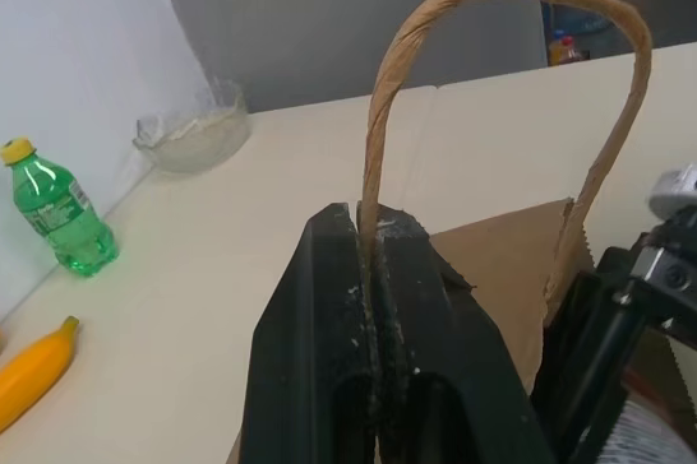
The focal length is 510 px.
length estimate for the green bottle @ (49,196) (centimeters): 16.4
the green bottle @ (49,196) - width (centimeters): 6.0
